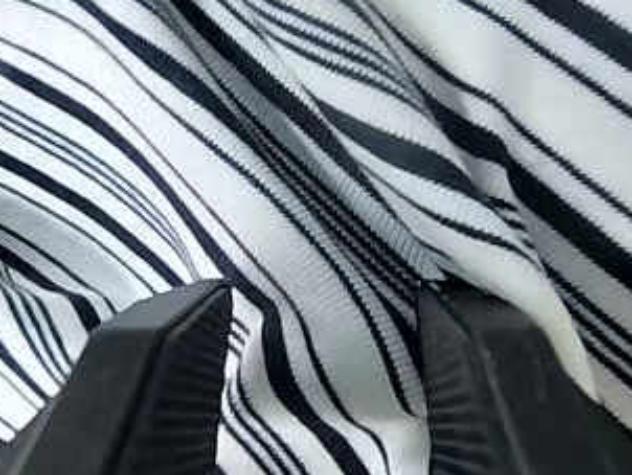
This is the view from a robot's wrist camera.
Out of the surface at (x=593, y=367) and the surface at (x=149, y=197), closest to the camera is the surface at (x=593, y=367).
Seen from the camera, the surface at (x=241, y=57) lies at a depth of 10.8cm.
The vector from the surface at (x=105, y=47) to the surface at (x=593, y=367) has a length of 10.0cm.
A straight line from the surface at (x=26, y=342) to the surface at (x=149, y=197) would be 4.9cm long.
